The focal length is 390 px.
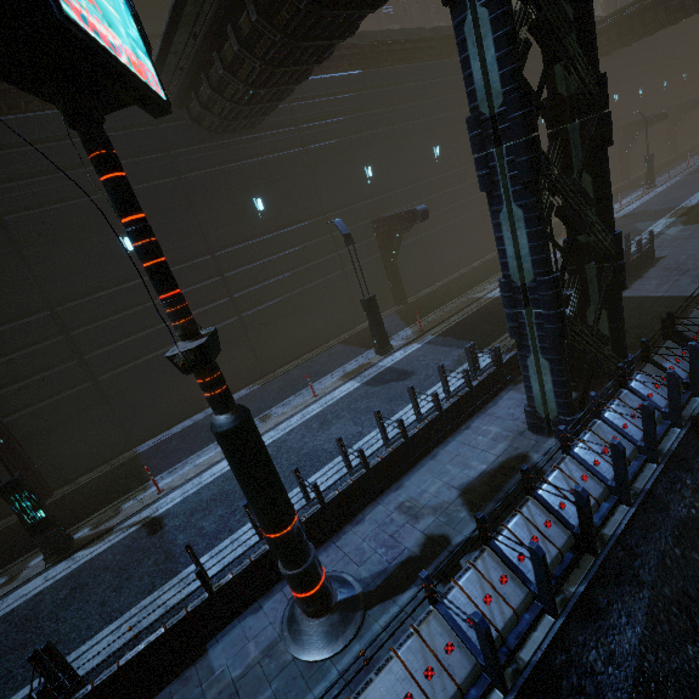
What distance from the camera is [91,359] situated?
14215 mm

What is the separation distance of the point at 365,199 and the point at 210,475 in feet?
51.7

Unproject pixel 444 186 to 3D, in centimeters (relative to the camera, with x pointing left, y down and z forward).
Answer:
(-575, -991, 2343)

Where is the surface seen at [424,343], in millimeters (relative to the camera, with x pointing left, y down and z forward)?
(-3056, -262, 15794)

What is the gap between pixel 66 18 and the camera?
2.87 m

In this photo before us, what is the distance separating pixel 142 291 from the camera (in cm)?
1490

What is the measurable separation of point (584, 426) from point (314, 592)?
6.57 meters

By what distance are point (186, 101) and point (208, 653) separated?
1668 cm

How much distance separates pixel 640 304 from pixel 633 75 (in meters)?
37.1

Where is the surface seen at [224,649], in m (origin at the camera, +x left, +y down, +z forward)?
(2.07, 4.95, 6.52)

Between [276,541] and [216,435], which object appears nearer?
[216,435]

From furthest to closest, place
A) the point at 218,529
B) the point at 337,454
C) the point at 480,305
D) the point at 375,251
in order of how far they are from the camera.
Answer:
the point at 375,251, the point at 480,305, the point at 337,454, the point at 218,529

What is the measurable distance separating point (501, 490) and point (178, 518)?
317 inches

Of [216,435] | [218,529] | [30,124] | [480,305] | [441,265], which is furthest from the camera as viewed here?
[441,265]

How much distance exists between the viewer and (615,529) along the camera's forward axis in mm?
6270

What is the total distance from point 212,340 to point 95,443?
13116 millimetres

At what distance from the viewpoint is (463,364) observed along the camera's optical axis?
13.1m

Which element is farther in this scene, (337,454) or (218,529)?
(337,454)

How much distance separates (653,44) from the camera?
1477 inches

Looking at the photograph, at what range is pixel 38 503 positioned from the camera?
32.8ft

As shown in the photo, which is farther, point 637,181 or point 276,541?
point 637,181

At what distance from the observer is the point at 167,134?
582 inches

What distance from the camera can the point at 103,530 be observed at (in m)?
10.8
